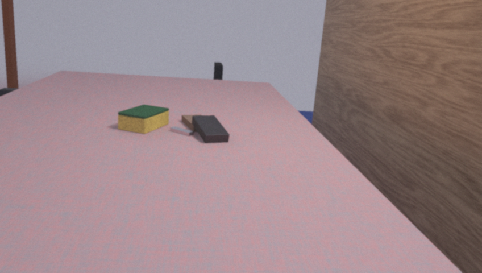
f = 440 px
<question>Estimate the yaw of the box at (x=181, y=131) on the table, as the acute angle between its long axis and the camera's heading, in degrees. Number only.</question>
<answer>56</answer>
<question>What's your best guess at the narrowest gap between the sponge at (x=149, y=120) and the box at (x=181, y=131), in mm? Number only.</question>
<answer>31</answer>
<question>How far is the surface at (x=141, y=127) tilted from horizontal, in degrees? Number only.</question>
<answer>90</answer>
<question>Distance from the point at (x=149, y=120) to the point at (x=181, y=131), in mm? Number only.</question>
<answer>74</answer>
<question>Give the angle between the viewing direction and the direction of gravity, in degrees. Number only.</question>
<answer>75</answer>
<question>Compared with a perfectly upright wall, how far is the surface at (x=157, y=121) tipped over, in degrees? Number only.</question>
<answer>0</answer>
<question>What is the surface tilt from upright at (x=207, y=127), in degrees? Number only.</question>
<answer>80</answer>
